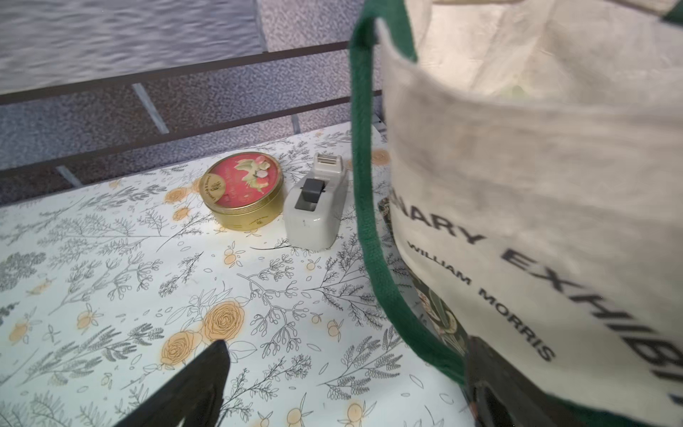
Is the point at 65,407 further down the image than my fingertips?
Yes.

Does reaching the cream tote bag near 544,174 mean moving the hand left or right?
Right, that's it.

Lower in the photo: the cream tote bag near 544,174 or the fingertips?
The fingertips are lower in the photo.

